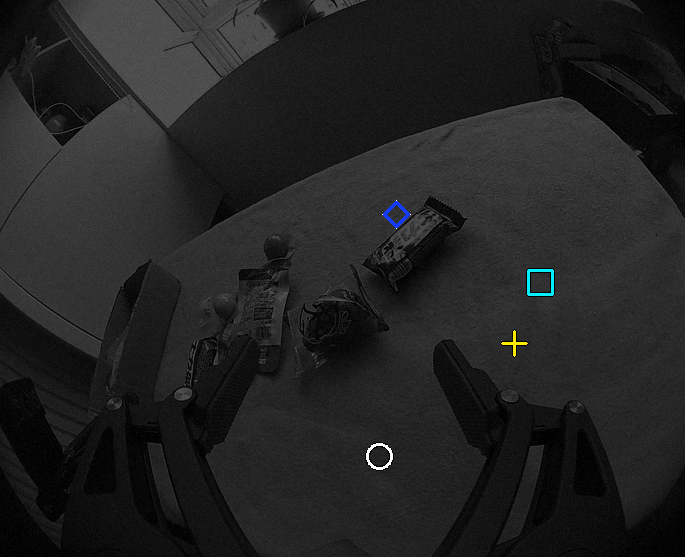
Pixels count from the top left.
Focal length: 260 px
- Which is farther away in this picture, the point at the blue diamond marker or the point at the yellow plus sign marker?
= point at the blue diamond marker
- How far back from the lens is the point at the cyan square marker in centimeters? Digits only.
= 13.2
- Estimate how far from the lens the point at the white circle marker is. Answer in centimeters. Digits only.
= 12.5
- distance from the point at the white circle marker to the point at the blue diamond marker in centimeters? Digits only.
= 18.5
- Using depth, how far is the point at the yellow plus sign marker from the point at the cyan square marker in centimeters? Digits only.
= 4.4
